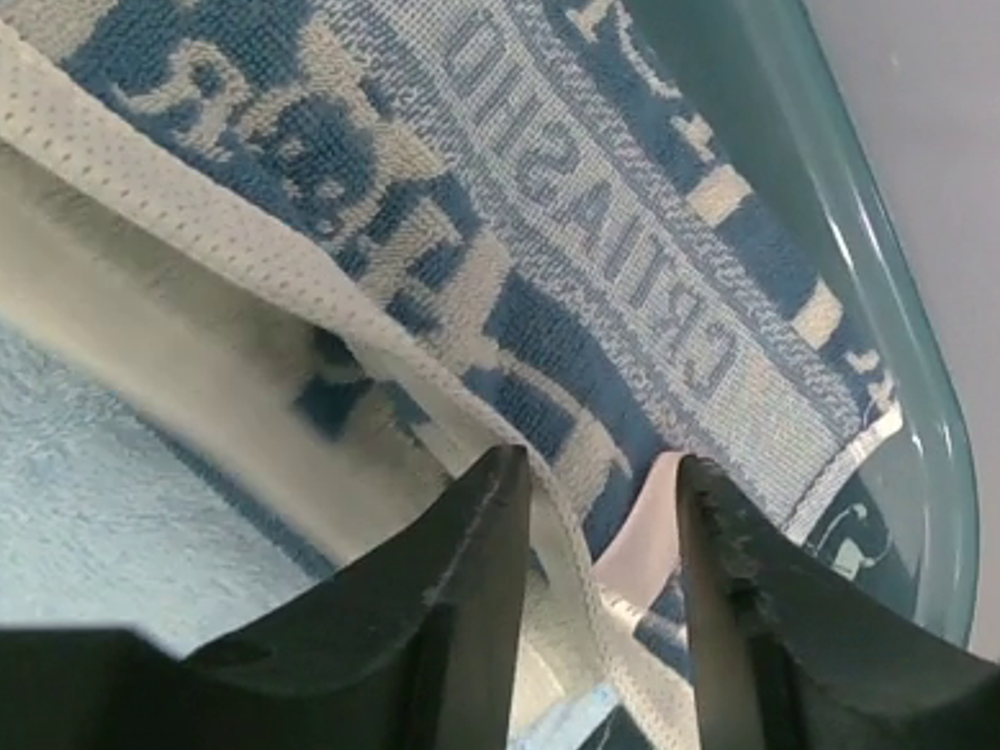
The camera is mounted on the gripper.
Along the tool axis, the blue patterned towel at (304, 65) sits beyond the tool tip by 5 cm.
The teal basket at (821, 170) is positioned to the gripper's right.
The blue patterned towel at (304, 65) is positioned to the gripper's left.
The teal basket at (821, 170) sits 25 cm from the camera.
